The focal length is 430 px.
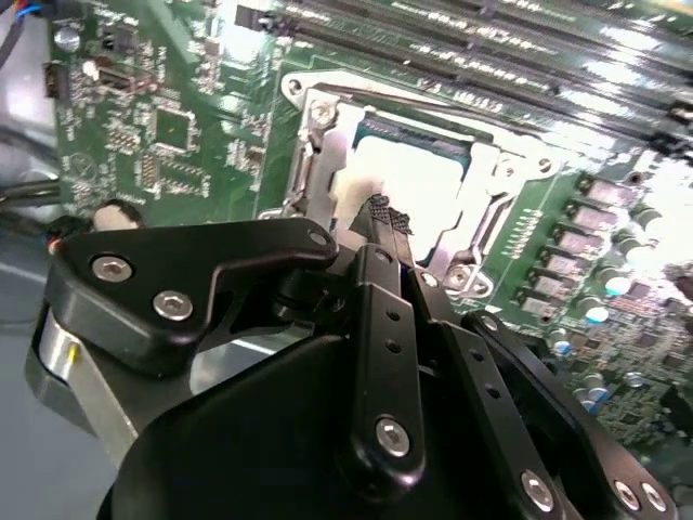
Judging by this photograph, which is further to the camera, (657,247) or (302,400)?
(657,247)

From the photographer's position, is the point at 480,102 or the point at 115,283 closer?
the point at 115,283

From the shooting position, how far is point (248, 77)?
15.6 centimetres

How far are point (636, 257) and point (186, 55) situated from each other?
18.1 centimetres

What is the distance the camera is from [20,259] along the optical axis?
0.707 feet

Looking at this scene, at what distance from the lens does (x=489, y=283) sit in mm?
180

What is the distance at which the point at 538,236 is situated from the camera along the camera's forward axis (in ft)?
0.55

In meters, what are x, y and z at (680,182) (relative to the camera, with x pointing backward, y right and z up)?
(-0.150, 0.119, 0.027)

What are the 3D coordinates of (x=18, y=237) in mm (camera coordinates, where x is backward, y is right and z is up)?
(-227, -174, 11)

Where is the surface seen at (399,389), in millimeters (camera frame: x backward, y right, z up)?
(-72, 9, -22)

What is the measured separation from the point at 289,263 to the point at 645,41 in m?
0.13

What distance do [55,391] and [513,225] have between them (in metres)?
0.15

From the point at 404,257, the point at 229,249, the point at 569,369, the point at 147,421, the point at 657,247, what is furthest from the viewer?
the point at 569,369

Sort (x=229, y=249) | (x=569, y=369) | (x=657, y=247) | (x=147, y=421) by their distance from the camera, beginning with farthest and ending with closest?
(x=569, y=369), (x=657, y=247), (x=229, y=249), (x=147, y=421)

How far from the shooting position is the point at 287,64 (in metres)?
0.15

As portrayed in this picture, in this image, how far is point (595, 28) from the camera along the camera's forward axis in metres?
0.13

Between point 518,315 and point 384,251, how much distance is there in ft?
0.29

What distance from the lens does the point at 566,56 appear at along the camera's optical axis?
135mm

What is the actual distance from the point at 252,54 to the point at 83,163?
91 mm

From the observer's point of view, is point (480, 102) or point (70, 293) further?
point (480, 102)

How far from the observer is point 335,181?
6.37 inches

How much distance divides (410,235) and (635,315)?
101 mm

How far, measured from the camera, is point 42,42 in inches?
6.86
